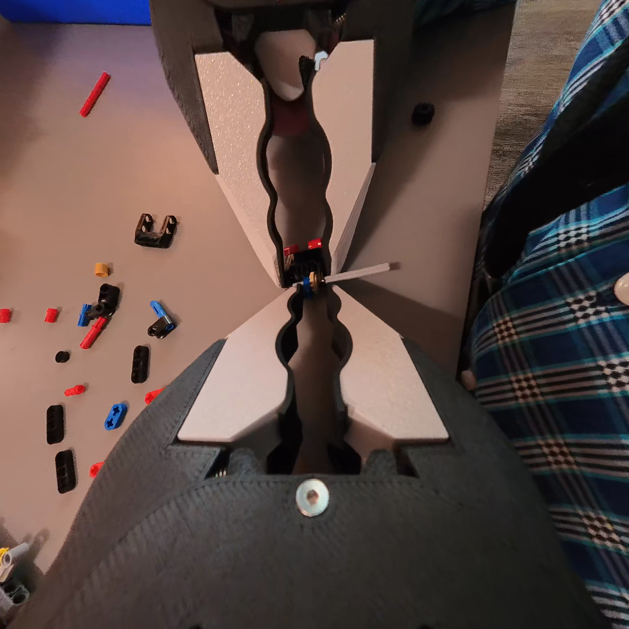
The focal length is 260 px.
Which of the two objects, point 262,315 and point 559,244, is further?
point 262,315

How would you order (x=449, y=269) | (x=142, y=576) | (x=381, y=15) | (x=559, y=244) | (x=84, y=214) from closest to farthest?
(x=142, y=576), (x=559, y=244), (x=381, y=15), (x=449, y=269), (x=84, y=214)

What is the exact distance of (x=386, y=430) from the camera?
64mm

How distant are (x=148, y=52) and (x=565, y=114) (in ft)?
1.095

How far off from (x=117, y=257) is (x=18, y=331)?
89 mm

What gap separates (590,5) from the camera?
40.67 inches

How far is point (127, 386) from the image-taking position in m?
0.165

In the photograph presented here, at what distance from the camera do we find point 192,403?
0.072 m

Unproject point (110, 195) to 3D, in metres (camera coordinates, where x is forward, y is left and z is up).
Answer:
(0.208, 0.161, 0.094)

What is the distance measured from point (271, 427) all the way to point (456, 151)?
19.1 cm

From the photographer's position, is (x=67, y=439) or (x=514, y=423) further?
(x=67, y=439)

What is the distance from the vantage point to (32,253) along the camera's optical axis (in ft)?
0.682

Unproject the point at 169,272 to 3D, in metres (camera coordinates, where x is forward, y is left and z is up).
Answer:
(0.181, 0.100, 0.029)

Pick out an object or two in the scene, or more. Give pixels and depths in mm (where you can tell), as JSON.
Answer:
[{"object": "axle", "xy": [357, 272], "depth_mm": 140}, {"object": "blue bush", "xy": [308, 286]}, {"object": "table", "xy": [102, 340], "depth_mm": 177}]

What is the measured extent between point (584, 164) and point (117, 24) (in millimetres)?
415

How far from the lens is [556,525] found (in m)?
0.080

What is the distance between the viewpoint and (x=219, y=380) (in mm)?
78

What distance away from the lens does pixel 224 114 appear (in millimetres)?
109
